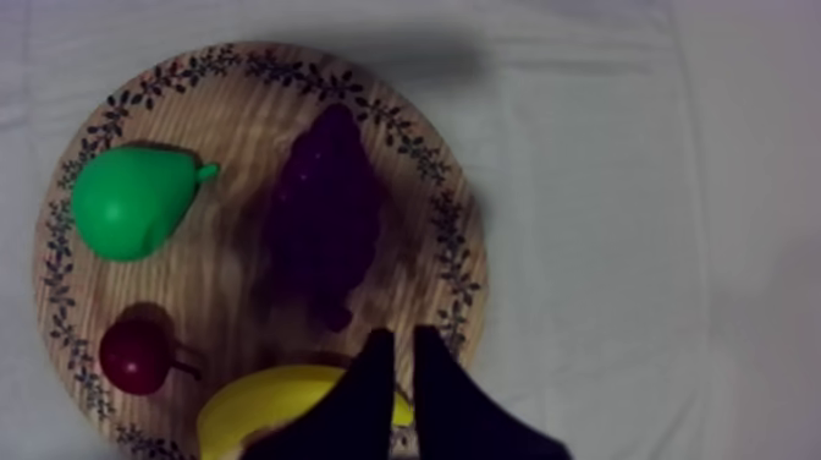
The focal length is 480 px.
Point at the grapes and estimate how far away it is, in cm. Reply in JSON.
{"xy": [323, 208], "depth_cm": 24.8}
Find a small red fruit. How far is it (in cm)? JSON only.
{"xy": [132, 356], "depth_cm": 22.5}
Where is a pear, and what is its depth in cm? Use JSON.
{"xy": [128, 202], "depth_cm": 21.2}
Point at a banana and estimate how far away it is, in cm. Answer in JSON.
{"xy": [264, 403], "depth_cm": 25.6}
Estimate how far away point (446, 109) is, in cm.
31.0
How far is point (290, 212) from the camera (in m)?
0.246
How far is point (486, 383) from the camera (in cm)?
32.7
